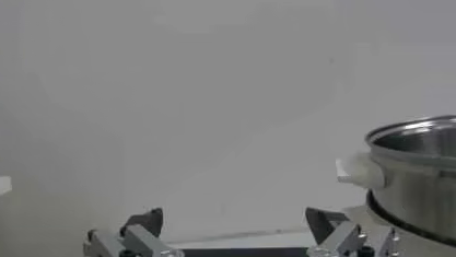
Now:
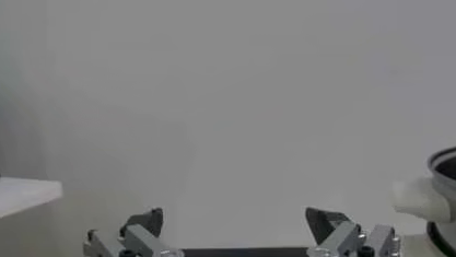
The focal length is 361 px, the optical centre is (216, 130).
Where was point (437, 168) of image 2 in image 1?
[374, 142]
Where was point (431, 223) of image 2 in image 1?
[369, 192]
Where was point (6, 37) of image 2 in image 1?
out of view
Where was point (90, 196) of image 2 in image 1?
[40, 195]
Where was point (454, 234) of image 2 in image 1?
[388, 198]
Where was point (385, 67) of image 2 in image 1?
[327, 58]
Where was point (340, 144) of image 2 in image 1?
[289, 132]
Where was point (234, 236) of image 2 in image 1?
[191, 227]
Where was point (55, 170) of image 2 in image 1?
[1, 170]
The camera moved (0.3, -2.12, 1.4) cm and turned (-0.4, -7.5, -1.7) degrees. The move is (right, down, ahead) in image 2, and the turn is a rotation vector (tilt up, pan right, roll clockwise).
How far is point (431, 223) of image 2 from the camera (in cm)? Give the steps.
Match in image 1: (369, 192)
Lens distortion: small
With the camera's turn undone = (369, 192) rotated by (0.4, 7.5, 1.7) degrees = (426, 199)
Parallax in y = 199 - 223 = -24 px
Pixels from centre = 199 - 130 = 69 px
Depth = (focal length · move down - pixels from centre · move ahead) / parallax = (361 · (-2.12) - 69 · 1.4) / (-24) = (-765.32 - 96.6) / (-24) = -861.92 / (-24) = 35.9 cm
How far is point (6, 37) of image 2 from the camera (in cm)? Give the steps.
Match in image 1: out of view, so can't triangulate
Estimated depth ≈ 76.3 cm
